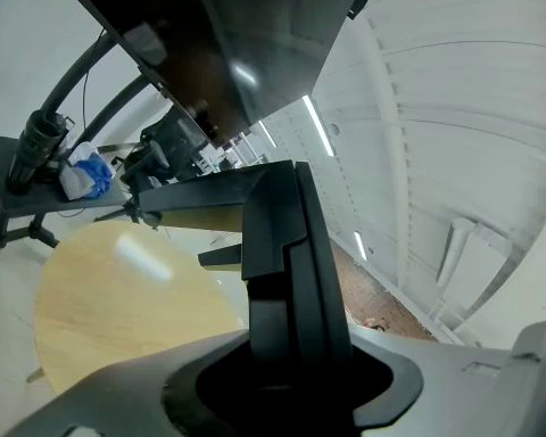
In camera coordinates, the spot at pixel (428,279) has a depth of 2.37 meters.
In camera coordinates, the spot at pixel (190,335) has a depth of 0.33 meters.
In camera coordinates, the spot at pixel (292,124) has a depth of 3.91 meters.
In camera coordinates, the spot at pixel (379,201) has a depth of 2.77 meters.
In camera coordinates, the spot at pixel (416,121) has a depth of 1.30 meters.
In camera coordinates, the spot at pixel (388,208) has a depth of 2.64 meters.
